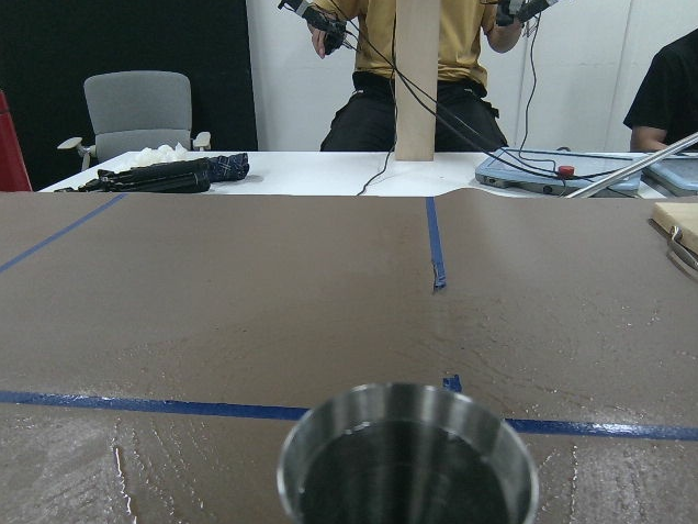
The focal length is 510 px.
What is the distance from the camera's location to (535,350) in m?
0.34

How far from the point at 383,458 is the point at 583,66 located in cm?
247.0

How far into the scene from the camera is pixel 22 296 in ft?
1.40

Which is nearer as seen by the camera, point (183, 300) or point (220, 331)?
point (220, 331)

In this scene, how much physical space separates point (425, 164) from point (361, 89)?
52.1 centimetres

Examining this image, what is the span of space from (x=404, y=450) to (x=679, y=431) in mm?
148

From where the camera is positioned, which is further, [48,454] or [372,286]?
[372,286]

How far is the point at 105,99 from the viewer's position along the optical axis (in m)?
2.17

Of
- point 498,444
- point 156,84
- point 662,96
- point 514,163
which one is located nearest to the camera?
point 498,444

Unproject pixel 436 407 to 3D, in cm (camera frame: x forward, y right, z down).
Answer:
(28.9, 5.0, 8.2)

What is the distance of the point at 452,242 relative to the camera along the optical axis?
1.669ft

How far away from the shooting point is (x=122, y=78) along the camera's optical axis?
215.1cm

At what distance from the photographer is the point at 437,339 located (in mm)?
353

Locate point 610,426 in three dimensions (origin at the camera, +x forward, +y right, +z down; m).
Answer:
(0.274, 0.142, 0.089)

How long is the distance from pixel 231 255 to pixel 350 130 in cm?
99.9

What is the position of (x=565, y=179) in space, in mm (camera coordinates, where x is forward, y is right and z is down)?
(936, 398, -151)

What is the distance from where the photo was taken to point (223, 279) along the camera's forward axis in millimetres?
445

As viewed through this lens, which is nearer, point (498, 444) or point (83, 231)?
point (498, 444)

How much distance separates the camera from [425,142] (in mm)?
1199

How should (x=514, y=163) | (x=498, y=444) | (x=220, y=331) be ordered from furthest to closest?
(x=514, y=163) → (x=220, y=331) → (x=498, y=444)

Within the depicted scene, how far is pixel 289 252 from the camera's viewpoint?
49.6cm

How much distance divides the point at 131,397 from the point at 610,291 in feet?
1.19

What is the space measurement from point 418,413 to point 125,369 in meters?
0.19
